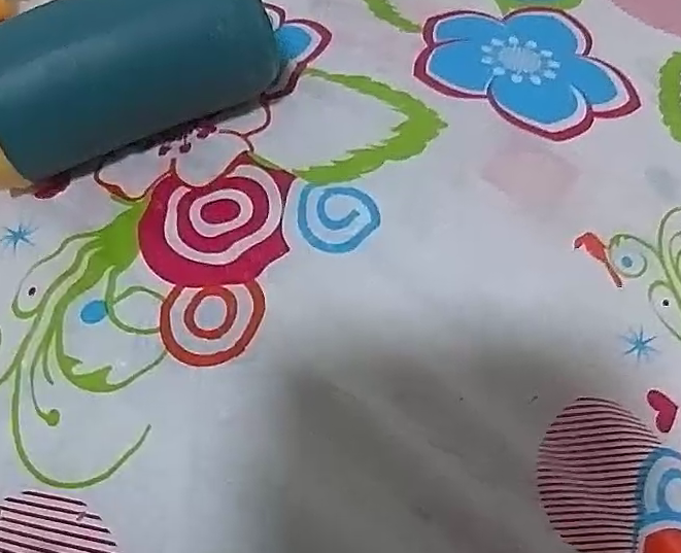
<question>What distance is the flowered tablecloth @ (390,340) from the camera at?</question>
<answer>The range from the camera to the flowered tablecloth @ (390,340) is 15.7 centimetres.</answer>
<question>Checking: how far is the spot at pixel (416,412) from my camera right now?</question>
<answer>From where the picture was taken, the spot at pixel (416,412) is about 14.4 centimetres away.</answer>
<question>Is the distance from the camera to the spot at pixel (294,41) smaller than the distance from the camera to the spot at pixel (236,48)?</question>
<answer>nope</answer>
